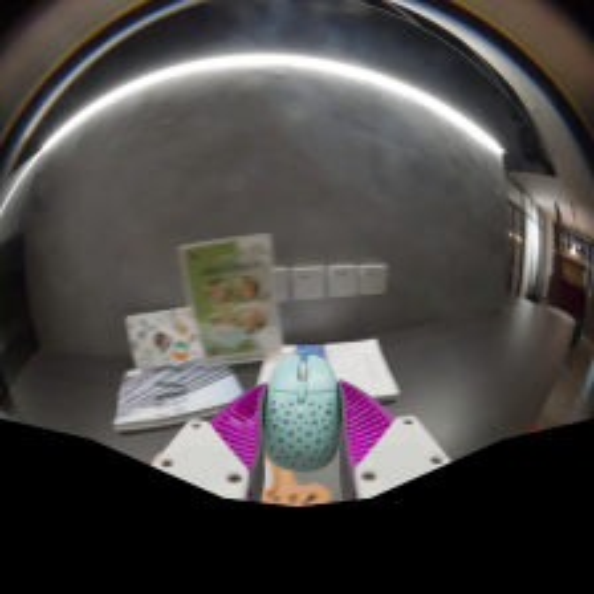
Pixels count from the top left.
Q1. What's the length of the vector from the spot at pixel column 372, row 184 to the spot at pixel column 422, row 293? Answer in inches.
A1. approximately 16.5 inches

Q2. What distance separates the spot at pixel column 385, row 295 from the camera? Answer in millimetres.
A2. approximately 715 millimetres

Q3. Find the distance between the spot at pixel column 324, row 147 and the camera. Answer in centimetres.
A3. approximately 55.2 centimetres

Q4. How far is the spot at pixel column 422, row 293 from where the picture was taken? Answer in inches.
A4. approximately 29.6 inches

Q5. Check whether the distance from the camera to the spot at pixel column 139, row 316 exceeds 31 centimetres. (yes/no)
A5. yes

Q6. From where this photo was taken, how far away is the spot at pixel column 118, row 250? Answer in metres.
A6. approximately 0.498 metres

